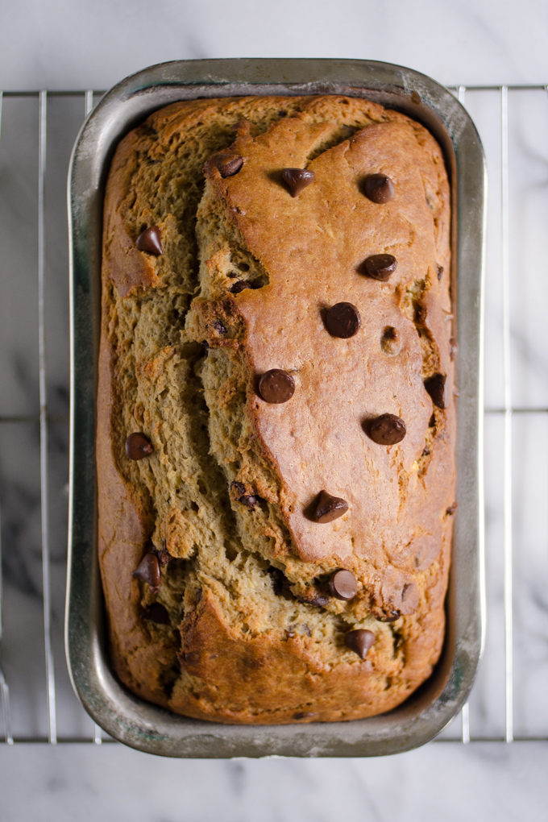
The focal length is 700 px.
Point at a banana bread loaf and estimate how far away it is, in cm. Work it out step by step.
Position in the image: (275, 406)
Opposite edges: (275, 722), (280, 100)
Size in pixels = √((280 − 275)² + (722 − 100)²) = 622 px
Real size ≈ 19.2 cm
Depth = focal length × real size / size in pixels = 700 × 19.2 / 622 = 21.6 cm
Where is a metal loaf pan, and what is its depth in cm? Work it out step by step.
Position in the image: (470, 409)
Opposite edges: (267, 754), (283, 59)
Size in pixels = √((283 − 267)² + (754 − 59)²) = 695 px
Real size ≈ 23.7 cm
Depth = focal length × real size / size in pixels = 700 × 23.7 / 695 = 23.9 cm
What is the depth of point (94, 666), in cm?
23.7
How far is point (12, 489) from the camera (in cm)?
28.4
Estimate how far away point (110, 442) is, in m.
0.228
